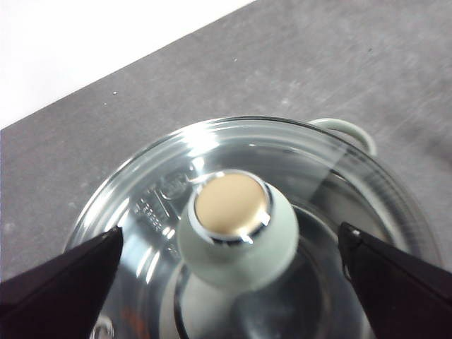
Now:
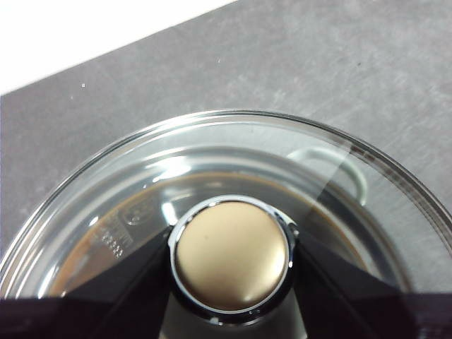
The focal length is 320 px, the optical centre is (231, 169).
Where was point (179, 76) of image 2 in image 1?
[199, 77]
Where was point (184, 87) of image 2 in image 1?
[205, 86]
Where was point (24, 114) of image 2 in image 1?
[65, 122]
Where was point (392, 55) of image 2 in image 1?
[402, 38]
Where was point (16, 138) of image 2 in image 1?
[60, 142]
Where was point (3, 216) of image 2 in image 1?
[54, 209]
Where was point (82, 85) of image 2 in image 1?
[114, 92]
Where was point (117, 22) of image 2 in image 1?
[141, 34]
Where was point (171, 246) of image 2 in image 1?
moved
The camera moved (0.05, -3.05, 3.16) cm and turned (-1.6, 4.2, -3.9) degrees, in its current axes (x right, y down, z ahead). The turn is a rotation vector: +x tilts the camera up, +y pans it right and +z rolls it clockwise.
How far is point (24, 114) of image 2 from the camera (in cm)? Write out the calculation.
Match in image 1: (65, 122)
Lens distortion: small
Without the rotation = (65, 122) rotated by (1.6, -4.2, 3.9) degrees = (37, 98)
Shift in y = 98 - 114 = -16 px
Pixels from centre = 98 - 169 = -71 px
Depth = (focal length * move down - pixels from centre * move ahead) / shift = (320 * (-3.05) - (-71) * 3.16) / (-16) = (-976 - (-224.36)) / (-16) = -751.64 / (-16) = 47.0 cm
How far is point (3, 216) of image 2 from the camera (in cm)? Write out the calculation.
Match in image 1: (54, 209)
Lens distortion: small
Without the rotation = (54, 209) rotated by (1.6, -4.2, 3.9) degrees = (20, 188)
Shift in y = 188 - 216 = -28 px
Pixels from centre = 188 - 169 = 19 px
Depth = (focal length * move down - pixels from centre * move ahead) / shift = (320 * (-3.05) - 19 * 3.16) / (-28) = (-976 - 60.04) / (-28) = -1036.04 / (-28) = 37.0 cm
